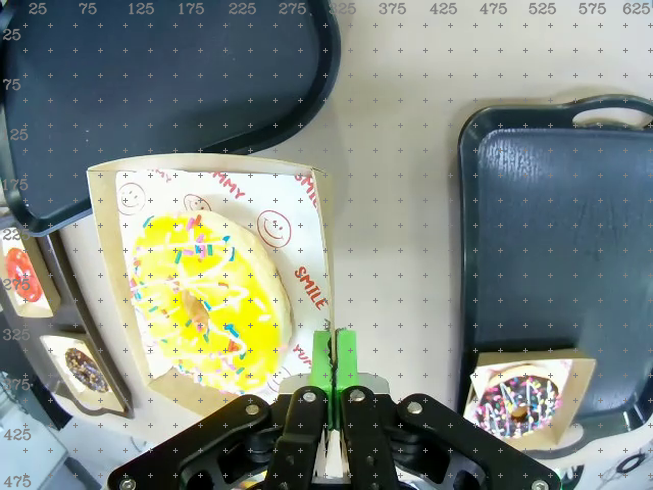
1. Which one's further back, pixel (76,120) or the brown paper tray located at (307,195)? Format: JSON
{"answer": "pixel (76,120)"}
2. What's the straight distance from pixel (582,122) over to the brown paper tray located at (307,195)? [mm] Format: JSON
{"answer_mm": 248}
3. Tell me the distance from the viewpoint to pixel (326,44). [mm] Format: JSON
{"answer_mm": 241}
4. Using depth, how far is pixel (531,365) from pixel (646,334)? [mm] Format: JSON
{"answer_mm": 164}
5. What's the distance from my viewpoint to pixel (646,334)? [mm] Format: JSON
{"answer_mm": 299}
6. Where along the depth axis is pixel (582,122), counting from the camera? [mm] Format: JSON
{"answer_mm": 238}
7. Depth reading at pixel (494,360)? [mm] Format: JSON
{"answer_mm": 316}
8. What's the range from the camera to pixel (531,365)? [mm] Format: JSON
{"answer_mm": 305}
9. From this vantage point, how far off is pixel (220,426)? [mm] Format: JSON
{"answer_mm": 87}
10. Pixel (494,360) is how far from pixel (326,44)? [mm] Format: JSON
{"answer_mm": 307}
